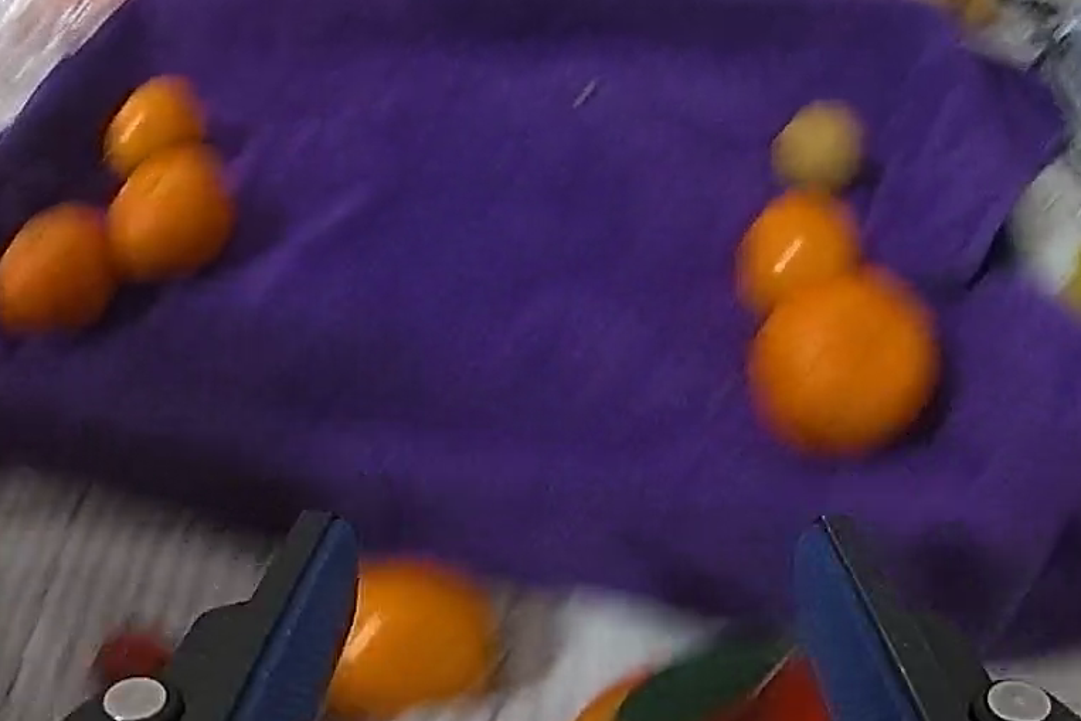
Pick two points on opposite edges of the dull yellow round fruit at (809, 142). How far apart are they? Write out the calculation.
Actual size ≈ 2.6 cm
Opposite edges: (778, 137), (863, 152)
Size in pixels = √((863 − 778)² + (152 − 137)²) = 86 px
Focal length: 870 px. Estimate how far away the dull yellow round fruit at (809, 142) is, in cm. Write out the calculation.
Distance = focal length × actual size ÷ size in pixels = 870 × 2.6 ÷ 86 = 26.3 cm
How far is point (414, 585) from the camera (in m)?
0.167
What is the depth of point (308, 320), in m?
0.241
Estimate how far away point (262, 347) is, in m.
0.236
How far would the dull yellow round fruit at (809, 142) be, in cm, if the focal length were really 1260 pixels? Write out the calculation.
Distance = focal length × actual size ÷ size in pixels = 1260 × 2.6 ÷ 86 = 38.1 cm
